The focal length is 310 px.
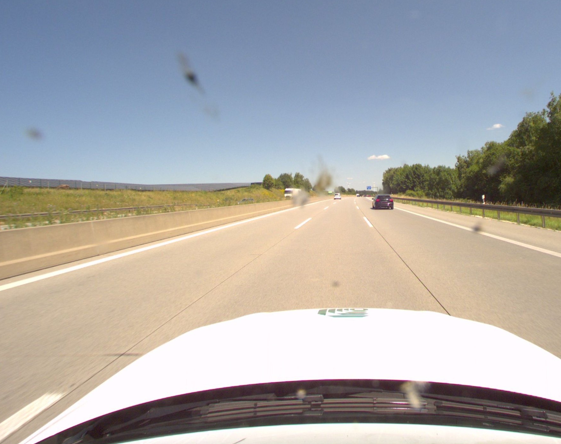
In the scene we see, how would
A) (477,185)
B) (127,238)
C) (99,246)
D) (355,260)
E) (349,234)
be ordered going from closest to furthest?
(355,260) → (99,246) → (127,238) → (349,234) → (477,185)

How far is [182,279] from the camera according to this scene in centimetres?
619

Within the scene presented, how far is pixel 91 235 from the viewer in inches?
362

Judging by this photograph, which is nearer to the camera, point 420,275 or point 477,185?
point 420,275

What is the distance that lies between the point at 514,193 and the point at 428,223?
28.1 m

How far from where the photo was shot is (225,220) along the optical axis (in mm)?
17674

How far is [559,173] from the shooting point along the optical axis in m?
28.1

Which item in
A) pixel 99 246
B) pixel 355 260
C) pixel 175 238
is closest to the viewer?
pixel 355 260

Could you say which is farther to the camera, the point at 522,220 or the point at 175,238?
the point at 522,220

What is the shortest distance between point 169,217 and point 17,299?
7232 millimetres

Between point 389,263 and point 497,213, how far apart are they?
57.6 ft

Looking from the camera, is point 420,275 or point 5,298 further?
point 5,298

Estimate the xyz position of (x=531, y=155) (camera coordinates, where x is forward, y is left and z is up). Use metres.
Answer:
(32.86, -31.28, 8.01)

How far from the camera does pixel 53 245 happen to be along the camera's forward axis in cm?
823

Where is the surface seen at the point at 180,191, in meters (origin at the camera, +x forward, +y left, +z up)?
(67.74, 19.54, 6.41)

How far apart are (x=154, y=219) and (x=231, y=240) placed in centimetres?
302

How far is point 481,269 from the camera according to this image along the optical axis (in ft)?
18.1

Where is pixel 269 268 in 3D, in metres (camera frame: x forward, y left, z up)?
(6.72, 0.16, -0.94)

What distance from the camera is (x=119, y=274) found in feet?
22.5

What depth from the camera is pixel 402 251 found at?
7684 mm

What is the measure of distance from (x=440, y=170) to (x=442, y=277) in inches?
1910

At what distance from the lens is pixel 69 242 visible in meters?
8.61

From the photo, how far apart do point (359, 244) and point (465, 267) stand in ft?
12.3
